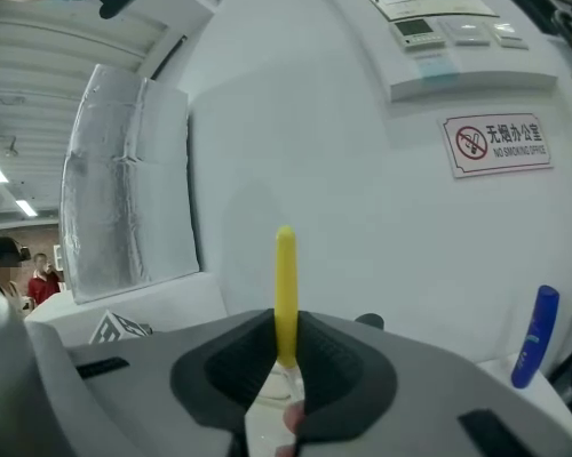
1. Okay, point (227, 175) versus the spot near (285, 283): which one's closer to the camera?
The spot near (285, 283)
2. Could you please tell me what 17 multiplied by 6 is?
17 multiplied by 6 is 102.
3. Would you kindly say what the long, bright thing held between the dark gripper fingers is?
It is a slender yellow object with a rounded tip, though exactly what it is isn't clear.
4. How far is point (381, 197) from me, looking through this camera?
Approx. 28.3 cm
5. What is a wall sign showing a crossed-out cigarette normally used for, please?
It is normally used to tell people that smoking is not allowed in the area.
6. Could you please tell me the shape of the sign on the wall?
Rectangular, with notched corners
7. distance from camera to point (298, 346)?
Approx. 9.5 cm
